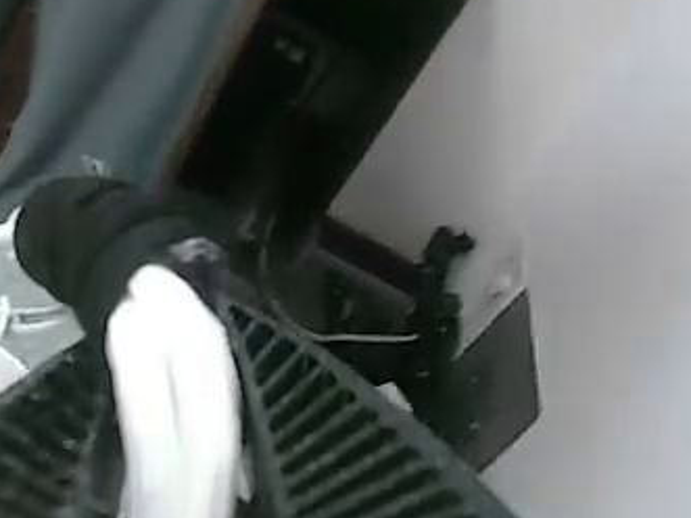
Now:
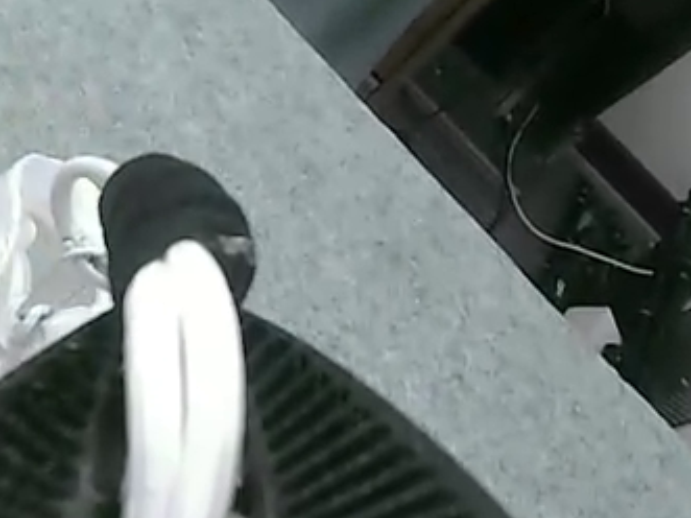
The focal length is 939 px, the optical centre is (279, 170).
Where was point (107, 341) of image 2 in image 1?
on the gripper
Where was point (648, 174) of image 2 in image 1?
[386, 248]
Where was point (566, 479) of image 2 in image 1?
out of view
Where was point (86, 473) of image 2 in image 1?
on the gripper
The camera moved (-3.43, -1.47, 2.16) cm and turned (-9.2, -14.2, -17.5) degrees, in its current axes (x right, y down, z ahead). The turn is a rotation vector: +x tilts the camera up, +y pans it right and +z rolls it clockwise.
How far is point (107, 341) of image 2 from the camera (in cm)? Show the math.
Match in image 1: it moves with the camera, so can't triangulate
Depth by eye ≈ 11.6 cm
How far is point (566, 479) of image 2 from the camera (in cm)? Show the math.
Match in image 1: out of view, so can't triangulate
Depth by eye ≈ 45.6 cm
